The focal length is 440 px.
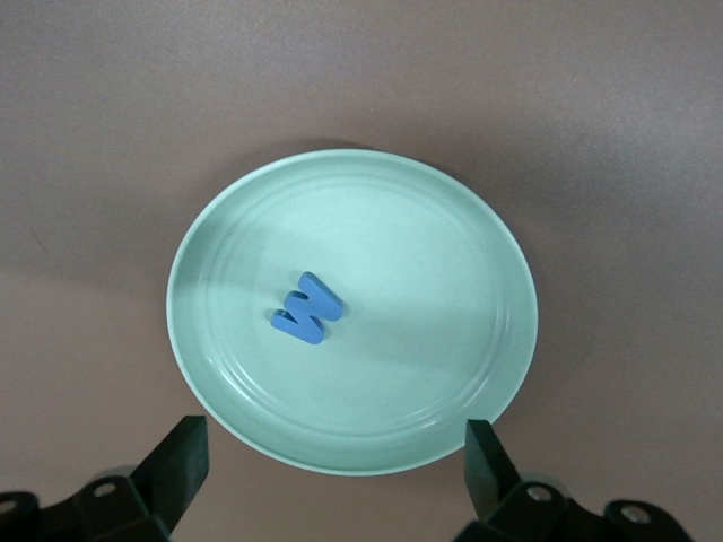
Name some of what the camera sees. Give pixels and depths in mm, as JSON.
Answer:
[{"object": "mint green plate", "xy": [475, 261], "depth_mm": 240}]

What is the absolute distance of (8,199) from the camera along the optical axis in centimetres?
24.2

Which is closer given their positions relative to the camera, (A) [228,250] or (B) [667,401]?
(A) [228,250]

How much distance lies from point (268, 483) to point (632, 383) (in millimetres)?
260

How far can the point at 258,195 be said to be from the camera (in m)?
0.22

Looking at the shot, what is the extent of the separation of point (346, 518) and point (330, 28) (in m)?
0.33

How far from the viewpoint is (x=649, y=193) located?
0.754 feet

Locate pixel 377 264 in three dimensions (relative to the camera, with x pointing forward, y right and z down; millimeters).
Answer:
(246, 7, -6)

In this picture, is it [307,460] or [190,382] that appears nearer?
[190,382]

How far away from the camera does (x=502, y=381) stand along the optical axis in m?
0.25

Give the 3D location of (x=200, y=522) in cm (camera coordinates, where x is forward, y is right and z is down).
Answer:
(34.0, -12.9, 19.3)

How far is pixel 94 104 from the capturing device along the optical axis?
0.725 ft

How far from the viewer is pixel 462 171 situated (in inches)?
9.01

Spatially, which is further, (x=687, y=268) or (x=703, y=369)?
(x=703, y=369)

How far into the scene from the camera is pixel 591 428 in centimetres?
29.2

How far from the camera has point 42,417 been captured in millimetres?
303

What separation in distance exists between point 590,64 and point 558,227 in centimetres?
8.1

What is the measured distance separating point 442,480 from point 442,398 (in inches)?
3.26
